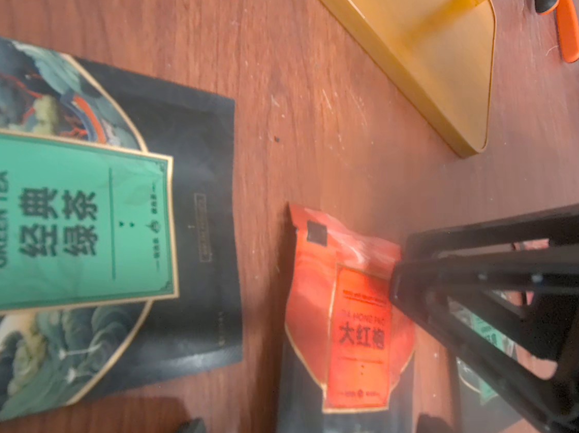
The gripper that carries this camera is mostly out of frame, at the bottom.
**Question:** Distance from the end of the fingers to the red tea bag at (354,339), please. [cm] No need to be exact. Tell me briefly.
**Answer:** 4 cm in a straight line.

